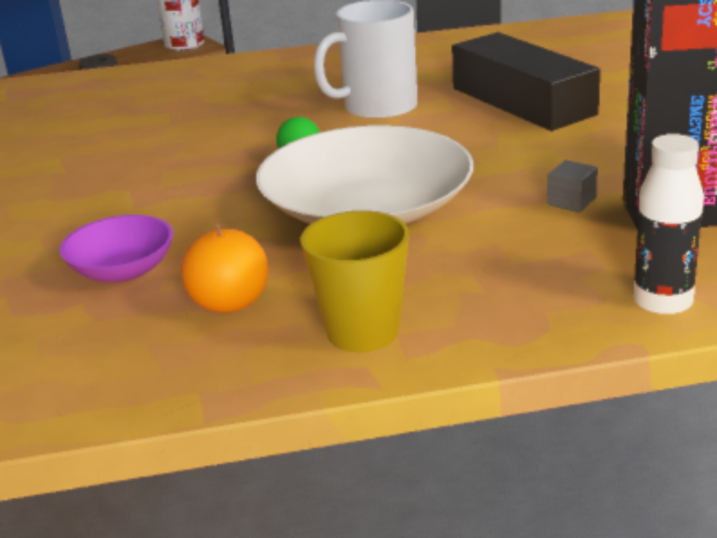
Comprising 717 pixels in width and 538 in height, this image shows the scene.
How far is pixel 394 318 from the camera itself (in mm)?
732

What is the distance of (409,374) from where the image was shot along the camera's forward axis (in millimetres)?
709

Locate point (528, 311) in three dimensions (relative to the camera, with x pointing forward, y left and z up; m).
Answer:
(0.764, -0.123, -0.031)

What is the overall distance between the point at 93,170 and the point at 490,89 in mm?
410

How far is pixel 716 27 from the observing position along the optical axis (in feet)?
2.514

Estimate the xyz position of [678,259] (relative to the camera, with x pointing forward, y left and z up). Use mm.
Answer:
(725, -222, 7)

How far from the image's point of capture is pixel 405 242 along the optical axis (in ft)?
2.310

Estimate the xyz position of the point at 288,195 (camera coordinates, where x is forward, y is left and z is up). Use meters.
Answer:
(0.926, 0.061, 0.064)

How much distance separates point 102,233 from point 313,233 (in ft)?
0.757

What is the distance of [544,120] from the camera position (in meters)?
1.042

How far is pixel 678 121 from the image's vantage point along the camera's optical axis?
804 mm

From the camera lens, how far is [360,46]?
1067 mm

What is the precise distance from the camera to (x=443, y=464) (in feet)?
5.407

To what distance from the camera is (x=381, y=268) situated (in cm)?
69.5
